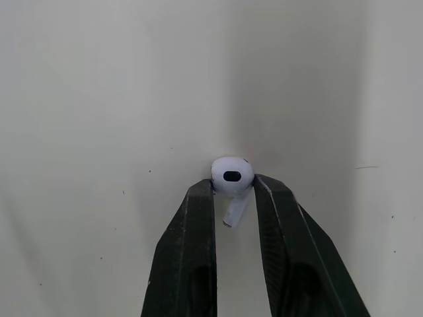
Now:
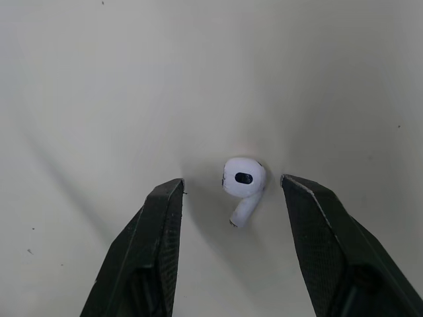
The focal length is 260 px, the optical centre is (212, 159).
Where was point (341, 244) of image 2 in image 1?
on the gripper
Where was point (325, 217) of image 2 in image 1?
on the gripper
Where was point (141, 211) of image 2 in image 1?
on the gripper
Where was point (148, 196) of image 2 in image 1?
on the gripper
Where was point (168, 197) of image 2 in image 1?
on the gripper
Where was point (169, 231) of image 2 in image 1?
on the gripper
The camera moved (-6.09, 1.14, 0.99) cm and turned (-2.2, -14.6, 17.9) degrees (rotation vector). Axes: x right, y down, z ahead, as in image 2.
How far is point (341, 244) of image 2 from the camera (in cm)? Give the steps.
Match in image 1: it moves with the camera, so can't triangulate
Depth by eye ≈ 6.1 cm
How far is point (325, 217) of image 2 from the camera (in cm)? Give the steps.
Match in image 1: it moves with the camera, so can't triangulate
Depth by eye ≈ 6.7 cm
